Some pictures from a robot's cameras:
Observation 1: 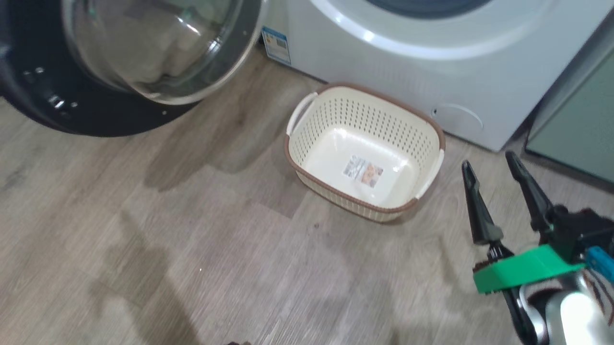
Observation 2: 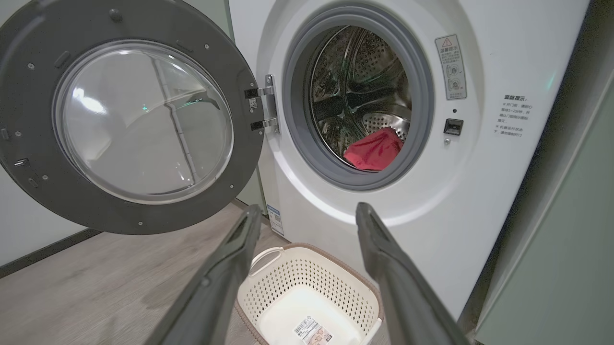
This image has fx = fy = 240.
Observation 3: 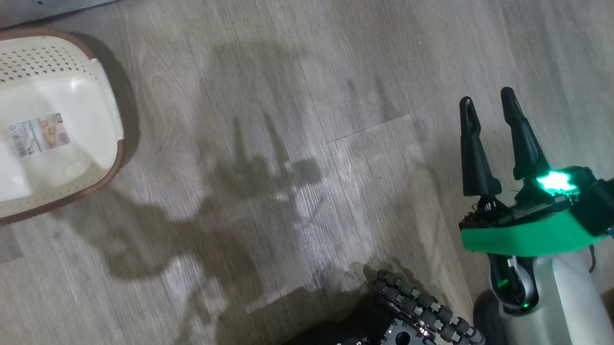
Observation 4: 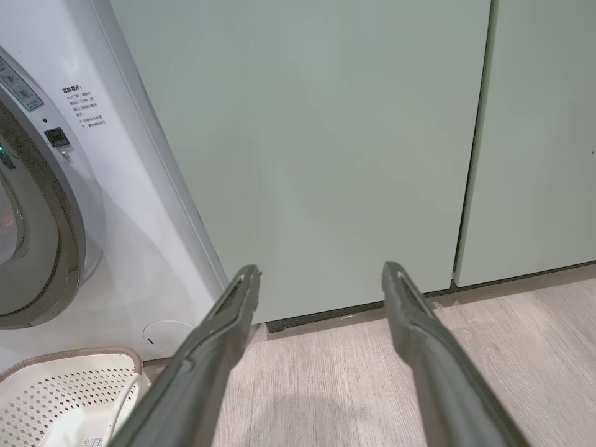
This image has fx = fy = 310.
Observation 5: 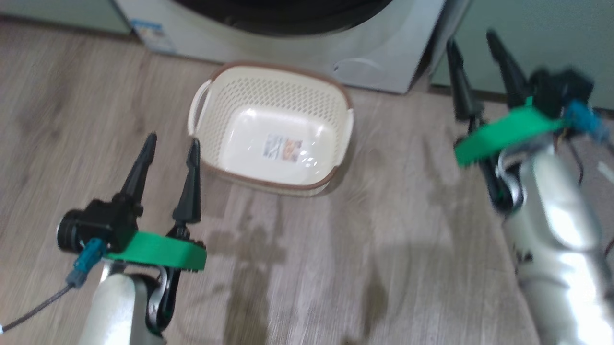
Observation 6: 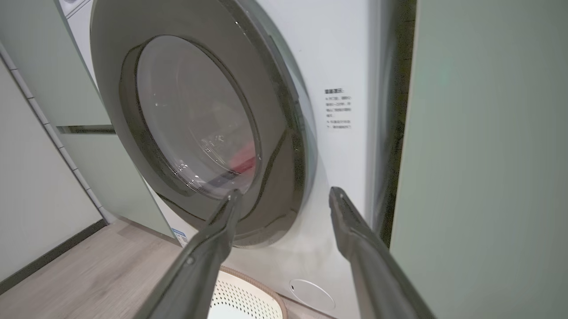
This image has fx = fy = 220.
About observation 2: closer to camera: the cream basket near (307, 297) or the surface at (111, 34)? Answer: Of the cream basket near (307, 297) and the surface at (111, 34), the shallower in depth is the surface at (111, 34).
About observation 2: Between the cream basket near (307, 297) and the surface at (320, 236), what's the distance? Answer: The vector from the cream basket near (307, 297) to the surface at (320, 236) has a length of 16.4 cm.
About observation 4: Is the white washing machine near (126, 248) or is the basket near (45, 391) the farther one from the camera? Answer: Between the white washing machine near (126, 248) and the basket near (45, 391), the more distant from the lens is the basket.
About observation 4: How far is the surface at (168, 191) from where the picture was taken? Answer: From where the picture was taken, the surface at (168, 191) is about 43.0 cm away.
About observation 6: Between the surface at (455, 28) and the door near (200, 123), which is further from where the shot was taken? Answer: Of the door near (200, 123) and the surface at (455, 28), the one sitting further away is the door near (200, 123).
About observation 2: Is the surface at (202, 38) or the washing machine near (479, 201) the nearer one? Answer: Depth-wise, of the surface at (202, 38) and the washing machine near (479, 201), the nearer is the washing machine near (479, 201).
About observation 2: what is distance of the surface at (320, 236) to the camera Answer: The camera is separated from the surface at (320, 236) by 64.6 cm.
